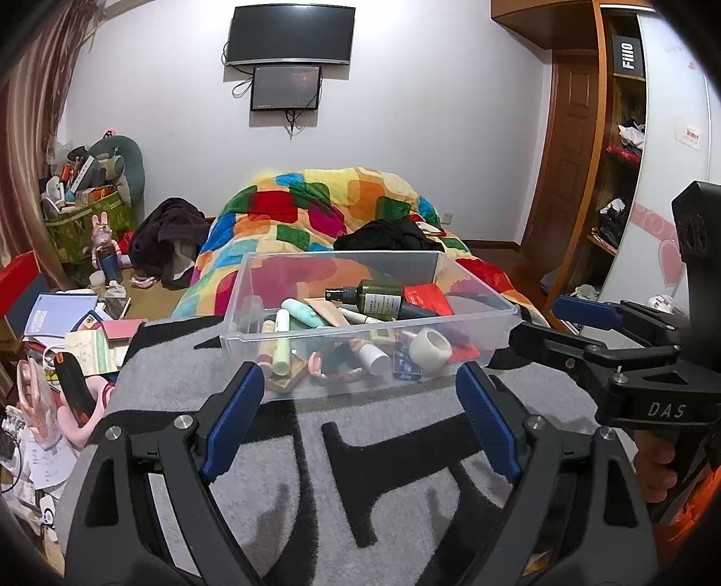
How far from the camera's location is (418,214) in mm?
1024

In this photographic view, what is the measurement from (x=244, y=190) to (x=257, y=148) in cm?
85.9

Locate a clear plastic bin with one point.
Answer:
[496,300]

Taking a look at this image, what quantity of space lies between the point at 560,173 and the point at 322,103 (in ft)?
6.13

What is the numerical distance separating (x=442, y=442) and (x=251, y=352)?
158 millimetres

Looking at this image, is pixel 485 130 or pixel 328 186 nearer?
pixel 328 186

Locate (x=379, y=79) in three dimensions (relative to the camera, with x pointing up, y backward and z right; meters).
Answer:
(1.332, -1.370, 0.117)

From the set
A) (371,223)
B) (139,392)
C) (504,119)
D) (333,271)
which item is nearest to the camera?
(139,392)

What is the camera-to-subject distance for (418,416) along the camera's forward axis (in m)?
0.21

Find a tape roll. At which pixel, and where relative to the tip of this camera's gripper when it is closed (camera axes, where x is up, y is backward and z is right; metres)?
(431, 347), offset (-0.013, -0.094, 0.059)

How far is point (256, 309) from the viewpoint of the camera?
0.31 metres

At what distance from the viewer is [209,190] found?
1.49m

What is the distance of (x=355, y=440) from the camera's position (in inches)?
7.29

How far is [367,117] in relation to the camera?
1.50 meters

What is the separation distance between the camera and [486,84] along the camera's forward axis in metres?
1.48

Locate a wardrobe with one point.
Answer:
(622, 158)

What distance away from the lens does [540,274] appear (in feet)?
6.46

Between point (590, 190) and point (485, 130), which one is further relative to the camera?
point (485, 130)

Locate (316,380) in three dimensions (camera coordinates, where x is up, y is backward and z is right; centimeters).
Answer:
(-7.0, -20.9, -3.6)

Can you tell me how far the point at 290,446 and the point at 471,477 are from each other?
0.13 meters

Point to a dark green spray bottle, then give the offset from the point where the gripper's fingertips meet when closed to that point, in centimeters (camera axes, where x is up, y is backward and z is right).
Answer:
(376, 295), offset (2.9, -18.9, 1.9)
